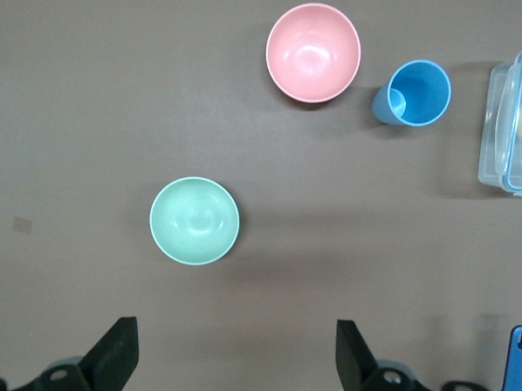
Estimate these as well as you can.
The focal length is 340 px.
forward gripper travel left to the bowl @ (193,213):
0.389 m
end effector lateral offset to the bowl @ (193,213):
0.098 m to the left
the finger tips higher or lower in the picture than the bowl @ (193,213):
lower
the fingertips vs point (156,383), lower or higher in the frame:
higher
